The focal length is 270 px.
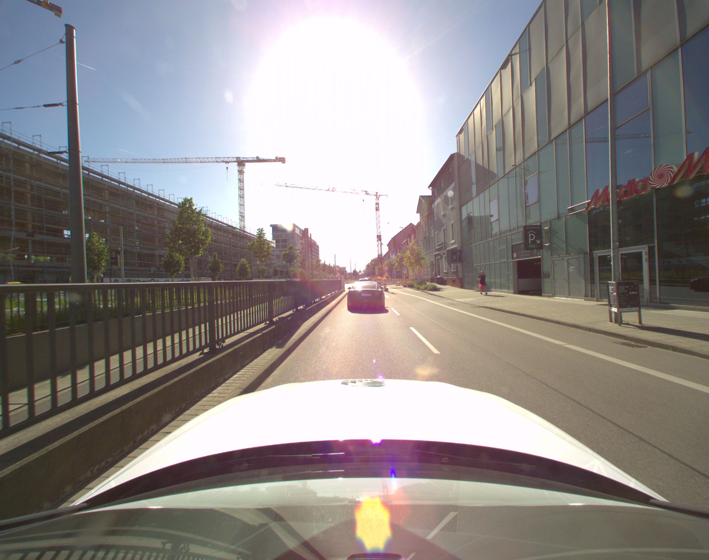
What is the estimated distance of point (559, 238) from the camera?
49.8ft

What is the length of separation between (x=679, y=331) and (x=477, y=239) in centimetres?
2040

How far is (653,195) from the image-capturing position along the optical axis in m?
10.2

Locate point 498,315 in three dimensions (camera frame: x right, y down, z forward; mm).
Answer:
(5834, 1519, 11130)

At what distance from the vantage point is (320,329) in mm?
8194

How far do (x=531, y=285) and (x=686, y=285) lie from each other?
1146cm

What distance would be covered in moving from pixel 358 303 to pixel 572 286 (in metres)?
11.8

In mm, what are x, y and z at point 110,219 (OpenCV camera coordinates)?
(-48728, -11409, 52005)

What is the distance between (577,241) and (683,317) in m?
6.99

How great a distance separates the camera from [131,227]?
170 feet

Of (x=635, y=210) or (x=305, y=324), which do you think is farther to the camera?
(x=635, y=210)

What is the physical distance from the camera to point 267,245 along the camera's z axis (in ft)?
79.9

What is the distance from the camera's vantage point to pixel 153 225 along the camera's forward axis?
55849 mm

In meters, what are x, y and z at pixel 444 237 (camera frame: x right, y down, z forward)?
(11.74, -5.52, 36.58)

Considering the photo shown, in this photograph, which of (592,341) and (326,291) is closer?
(592,341)

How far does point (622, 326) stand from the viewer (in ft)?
24.6

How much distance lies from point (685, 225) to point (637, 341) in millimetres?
79161

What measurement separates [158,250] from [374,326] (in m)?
69.6

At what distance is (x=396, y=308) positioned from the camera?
1378 cm

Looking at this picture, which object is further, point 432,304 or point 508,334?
point 432,304

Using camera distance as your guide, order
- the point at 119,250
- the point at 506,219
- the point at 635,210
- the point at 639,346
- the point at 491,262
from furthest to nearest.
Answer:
the point at 491,262 > the point at 506,219 > the point at 119,250 > the point at 635,210 > the point at 639,346

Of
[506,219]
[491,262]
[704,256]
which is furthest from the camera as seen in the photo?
[704,256]

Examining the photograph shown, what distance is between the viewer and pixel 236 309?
4.55 meters
